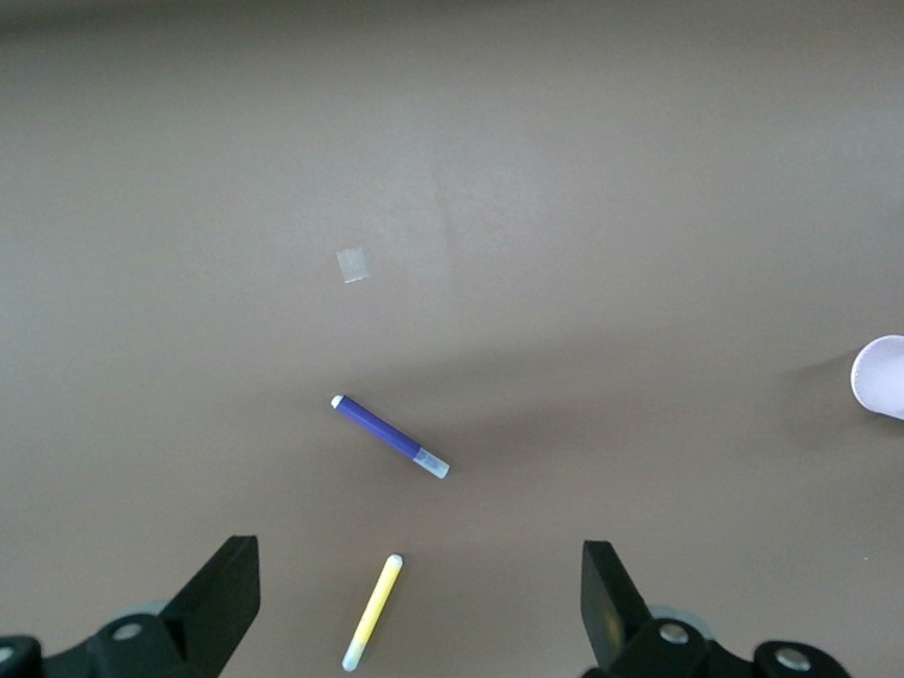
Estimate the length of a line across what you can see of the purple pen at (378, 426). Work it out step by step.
Actual size ~ 13.4 cm
Opposite edges: (333, 397), (446, 472)
Size in the image = sqrt((446 - 333)**2 + (472 - 397)**2) = 136 px
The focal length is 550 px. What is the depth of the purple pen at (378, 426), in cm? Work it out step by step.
Distance from the camera = focal length * actual size / size in the image = 550 * 13.4 / 136 = 54.2 cm
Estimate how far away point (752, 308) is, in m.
0.541
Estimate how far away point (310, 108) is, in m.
0.499
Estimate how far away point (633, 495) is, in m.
0.563
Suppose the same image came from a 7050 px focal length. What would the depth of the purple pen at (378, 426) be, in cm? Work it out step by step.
Distance from the camera = focal length * actual size / size in the image = 7050 * 13.4 / 136 = 694.6 cm
